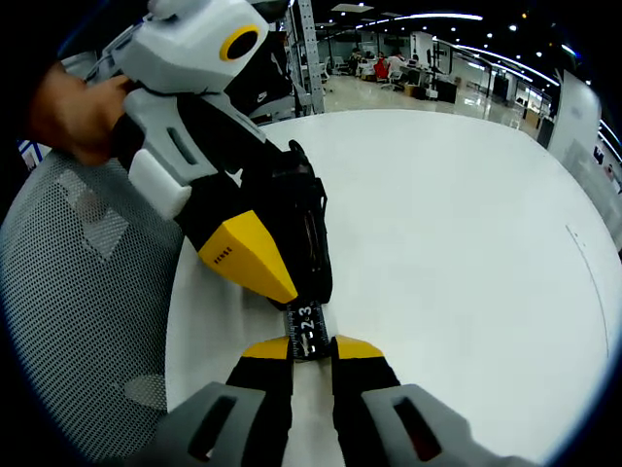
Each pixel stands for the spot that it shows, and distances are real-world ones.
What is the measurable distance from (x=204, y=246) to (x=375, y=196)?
0.173m

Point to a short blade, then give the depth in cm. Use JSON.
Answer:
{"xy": [306, 326], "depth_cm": 11.5}

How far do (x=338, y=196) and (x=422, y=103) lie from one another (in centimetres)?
399.8

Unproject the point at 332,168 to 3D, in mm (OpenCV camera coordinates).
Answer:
(24, -90, 245)

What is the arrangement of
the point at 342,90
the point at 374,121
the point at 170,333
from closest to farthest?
the point at 170,333, the point at 374,121, the point at 342,90

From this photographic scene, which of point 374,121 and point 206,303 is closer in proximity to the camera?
point 206,303

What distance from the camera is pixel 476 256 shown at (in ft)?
0.470

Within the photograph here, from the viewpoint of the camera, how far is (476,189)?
0.654 ft

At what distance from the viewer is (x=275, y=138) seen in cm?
33.5

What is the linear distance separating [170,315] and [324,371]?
5.44 inches

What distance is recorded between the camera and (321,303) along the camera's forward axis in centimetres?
12.8

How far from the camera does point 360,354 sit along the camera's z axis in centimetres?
8.4

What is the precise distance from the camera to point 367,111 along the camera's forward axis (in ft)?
1.314

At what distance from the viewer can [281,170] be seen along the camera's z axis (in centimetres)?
10.2

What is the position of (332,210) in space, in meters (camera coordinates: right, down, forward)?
(0.019, -0.029, 0.197)

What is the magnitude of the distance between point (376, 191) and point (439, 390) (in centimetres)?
19.4

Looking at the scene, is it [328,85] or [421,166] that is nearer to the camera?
[421,166]

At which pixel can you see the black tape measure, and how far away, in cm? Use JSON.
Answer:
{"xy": [303, 229], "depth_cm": 10.3}

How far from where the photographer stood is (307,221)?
4.05 inches
